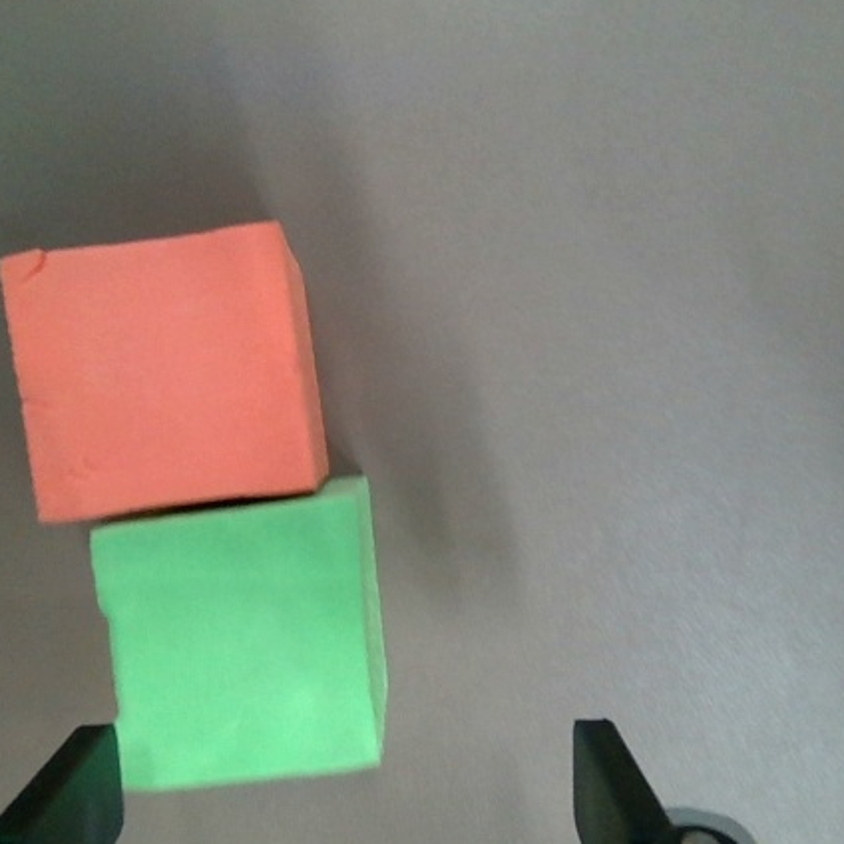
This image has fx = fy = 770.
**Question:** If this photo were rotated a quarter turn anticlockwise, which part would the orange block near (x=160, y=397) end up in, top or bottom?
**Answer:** Bottom.

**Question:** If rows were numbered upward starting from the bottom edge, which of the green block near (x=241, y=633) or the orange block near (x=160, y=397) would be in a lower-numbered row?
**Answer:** The green block.

